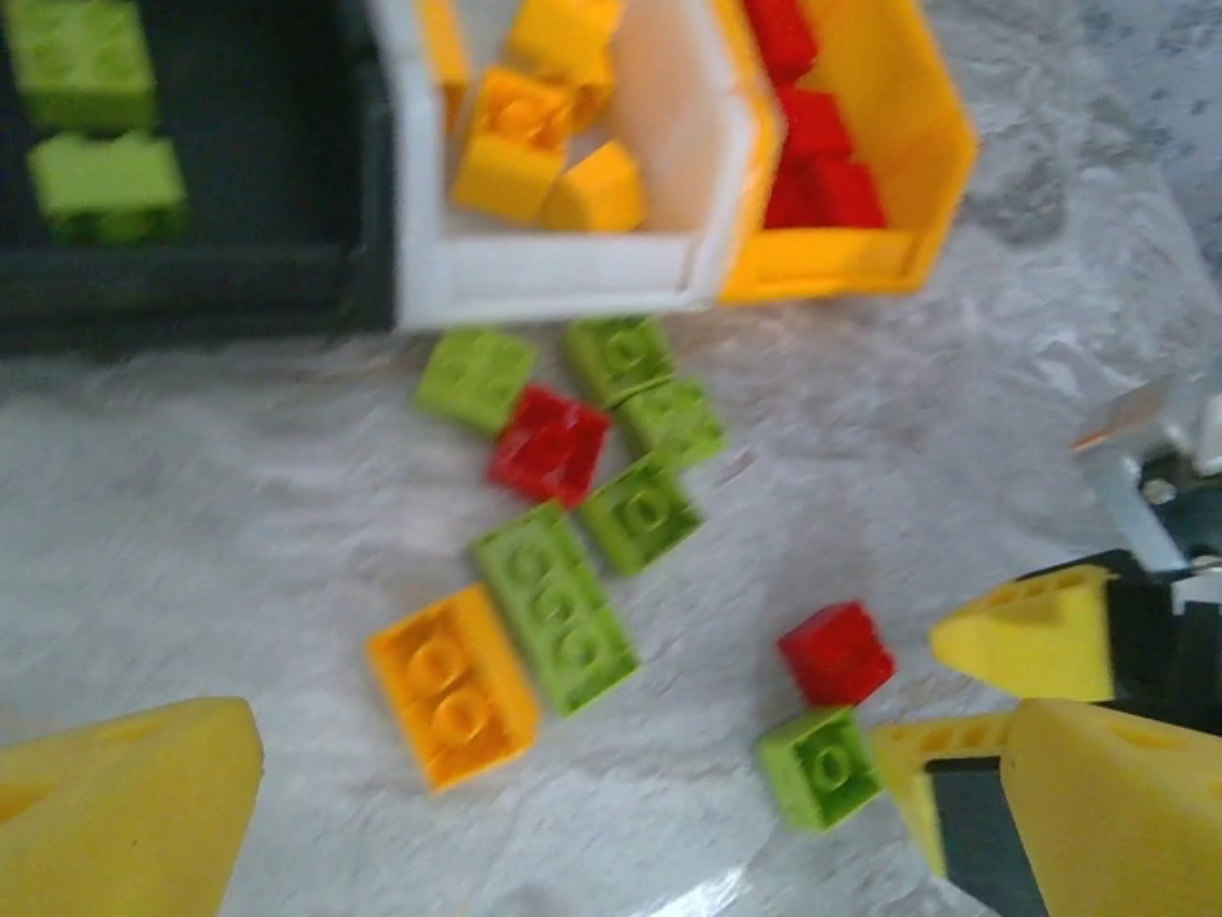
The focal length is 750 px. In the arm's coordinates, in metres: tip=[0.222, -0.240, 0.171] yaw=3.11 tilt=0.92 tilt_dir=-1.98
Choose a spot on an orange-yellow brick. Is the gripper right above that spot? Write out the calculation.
Orange-yellow brick: pixel (453, 684)
Spot straight below the gripper: (413, 751)
Offset right in the picture ≈ 0.008 m
Offset up in the picture ≈ 0.018 m
Picture right, in the arm's axes = (cos(yaw), sin(yaw)) = (cos(3.11), sin(3.11)) = (-1.000, 0.032)
Picture up, in the arm's axes = (-sin(yaw), cos(yaw)) = (-0.032, -1.000)
Move = offset right × picture right + offset up × picture up = 0.008 × (-1.000, 0.032) + 0.018 × (-0.032, -1.000) = (-0.009, -0.018) m
Target = tip + move = (0.222, -0.240) + (-0.009, -0.018) = (0.213, -0.258) m
Distance to move = √((-0.009)² + (-0.018)²) = 0.02012 m
Lined up (within 0.02 m)? 0.02012 ≥ 0.02, so no
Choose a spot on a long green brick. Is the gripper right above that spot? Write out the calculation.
Long green brick: pixel (554, 608)
Spot straight below the gripper: (413, 751)
Offset right in the picture ≈ 0.043 m
Offset up in the picture ≈ 0.044 m
Picture right, in the arm's axes = (cos(yaw), sin(yaw)) = (cos(3.11), sin(3.11)) = (-1.000, 0.032)
Picture up, in the arm's axes = (-sin(yaw), cos(yaw)) = (-0.032, -1.000)
Move = offset right × picture right + offset up × picture up = 0.043 × (-1.000, 0.032) + 0.044 × (-0.032, -1.000) = (-0.044, -0.043) m
Target = tip + move = (0.222, -0.240) + (-0.044, -0.043) = (0.178, -0.283) m
Distance to move = √((-0.044)² + (-0.043)²) = 0.062 m
Lined up (within 0.02 m)? 0.062 ≥ 0.02, so no
